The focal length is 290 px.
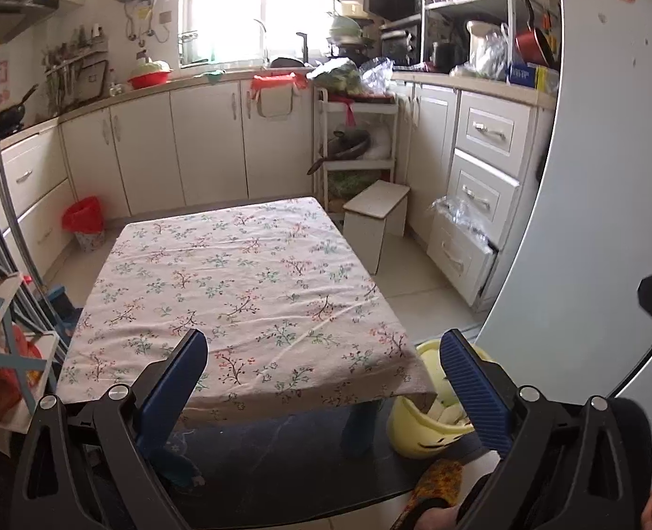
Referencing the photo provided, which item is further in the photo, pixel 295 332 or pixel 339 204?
pixel 339 204

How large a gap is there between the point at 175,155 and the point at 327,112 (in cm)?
82.5

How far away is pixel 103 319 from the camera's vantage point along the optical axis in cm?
35.7

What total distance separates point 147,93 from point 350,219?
1.206 metres

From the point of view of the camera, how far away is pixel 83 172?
3.780 ft

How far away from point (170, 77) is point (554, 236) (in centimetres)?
200.3

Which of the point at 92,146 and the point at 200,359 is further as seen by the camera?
the point at 92,146

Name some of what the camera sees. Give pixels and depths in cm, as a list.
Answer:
- floral-cloth table (239, 284): 45.4 cm
- bucket (423, 429): 45.1 cm

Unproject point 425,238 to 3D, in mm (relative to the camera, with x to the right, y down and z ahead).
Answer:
(435, -111, 1205)

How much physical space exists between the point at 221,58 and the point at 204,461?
212.8 centimetres

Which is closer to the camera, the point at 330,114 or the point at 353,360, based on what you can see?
the point at 353,360

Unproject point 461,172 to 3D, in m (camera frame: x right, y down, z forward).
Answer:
(0.473, -0.314, 0.889)

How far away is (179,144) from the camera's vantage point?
127.4 centimetres

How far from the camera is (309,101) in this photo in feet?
4.276

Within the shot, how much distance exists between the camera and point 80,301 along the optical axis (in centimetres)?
93.3

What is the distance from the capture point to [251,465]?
552mm

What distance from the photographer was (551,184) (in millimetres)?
419

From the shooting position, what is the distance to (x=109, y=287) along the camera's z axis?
16.48 inches
